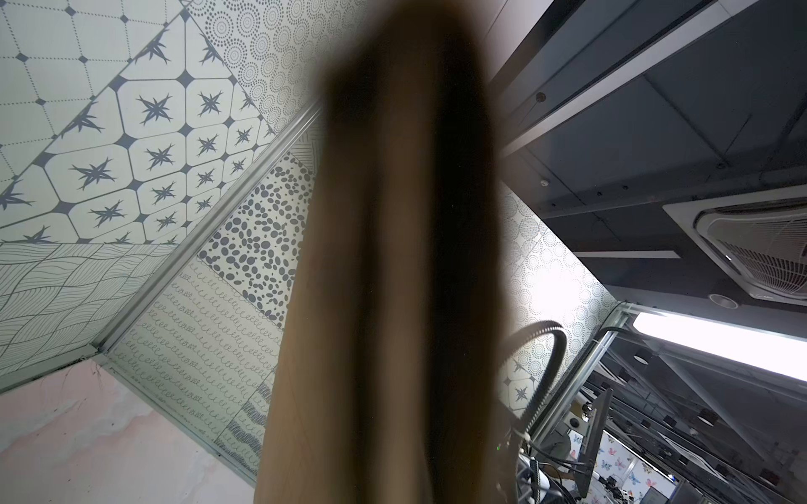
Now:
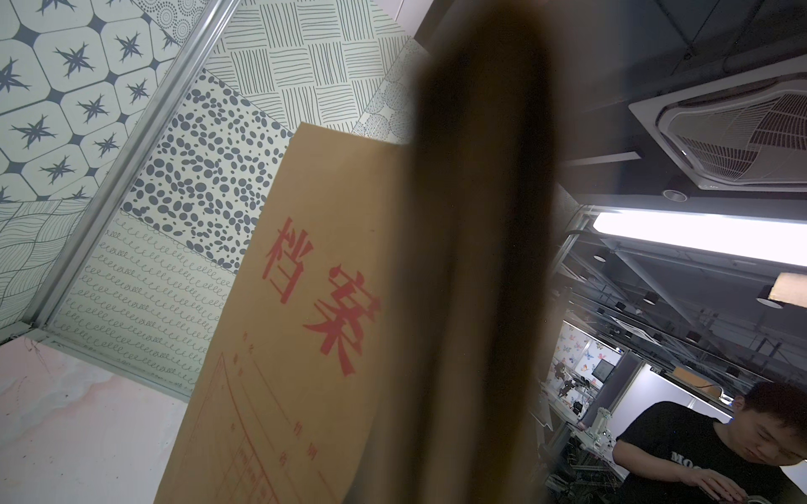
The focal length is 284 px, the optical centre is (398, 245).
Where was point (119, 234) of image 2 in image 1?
[190, 277]
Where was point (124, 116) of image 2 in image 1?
[222, 183]
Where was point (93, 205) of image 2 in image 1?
[178, 250]
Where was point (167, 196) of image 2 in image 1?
[237, 249]
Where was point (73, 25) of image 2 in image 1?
[215, 123]
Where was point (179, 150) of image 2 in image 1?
[255, 212]
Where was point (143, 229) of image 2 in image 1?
[210, 275]
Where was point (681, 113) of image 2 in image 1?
[721, 219]
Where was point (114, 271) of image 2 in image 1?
[177, 310]
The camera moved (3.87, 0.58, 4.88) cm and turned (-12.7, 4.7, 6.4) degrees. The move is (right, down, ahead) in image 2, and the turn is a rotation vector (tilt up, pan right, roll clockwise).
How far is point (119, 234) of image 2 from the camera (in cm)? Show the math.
Same point in image 1: (190, 277)
Lens distortion: small
Without the rotation = (190, 277) rotated by (12.7, -4.7, -6.4) degrees = (156, 240)
Parallax in x = 156 − 119 = 37 px
Pixels from centre = 156 − 398 = -242 px
Depth = (focal length × move right − pixels from centre × move ahead) ÷ parallax = (284 × 3.87 − (-242) × 4.88) ÷ 37 = (1099.08 − (-1180.96)) ÷ 37 = 2280.04 ÷ 37 = 61.6 cm
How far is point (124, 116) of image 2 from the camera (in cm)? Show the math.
Same point in image 1: (222, 183)
Lens distortion: small, but non-square pixels can throw off triangulation
Depth by eye ≈ 52.9 cm
